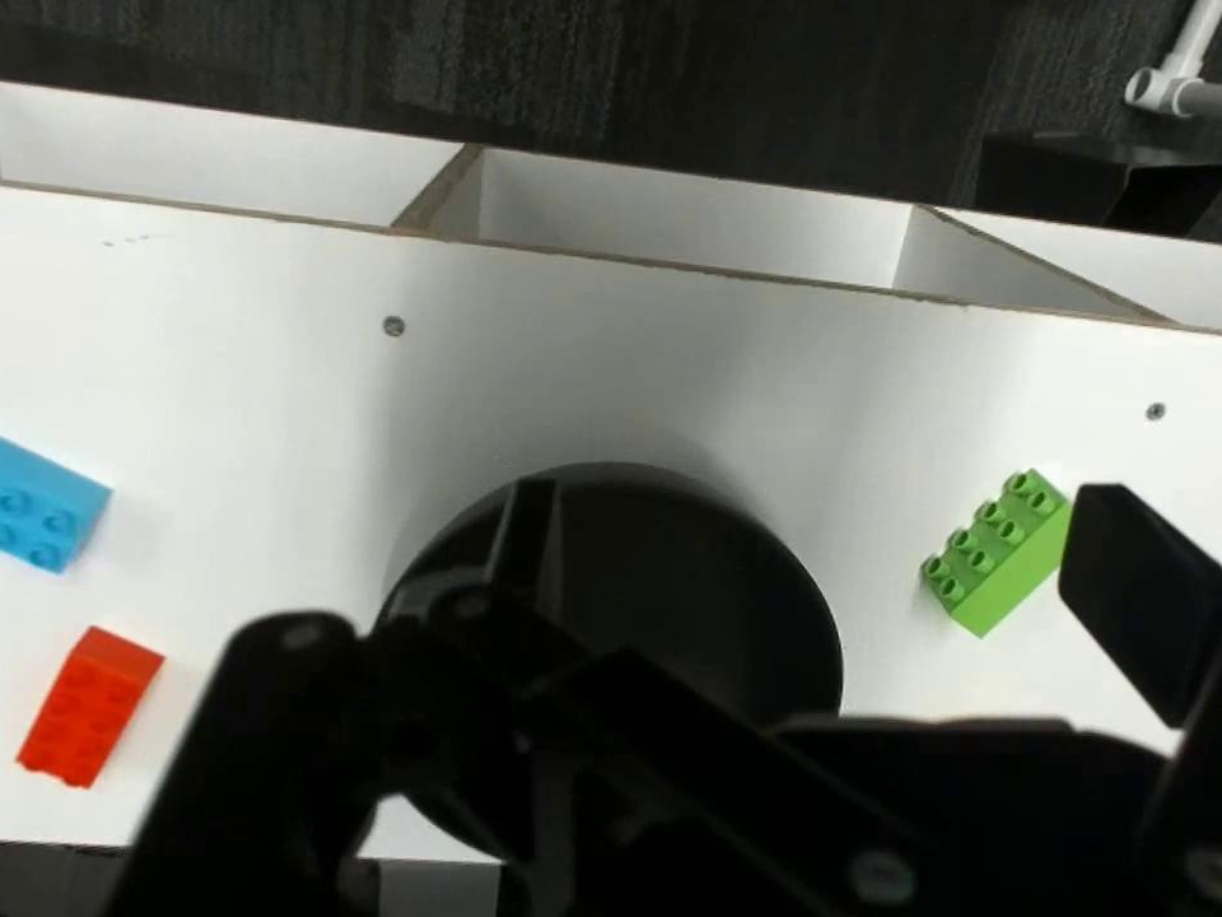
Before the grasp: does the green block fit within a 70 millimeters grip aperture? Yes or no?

Yes.

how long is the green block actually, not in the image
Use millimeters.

72 millimeters.

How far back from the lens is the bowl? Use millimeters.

351 millimeters.

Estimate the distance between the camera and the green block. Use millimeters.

420 millimeters.

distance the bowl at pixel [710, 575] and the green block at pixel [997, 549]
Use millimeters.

151 millimeters.

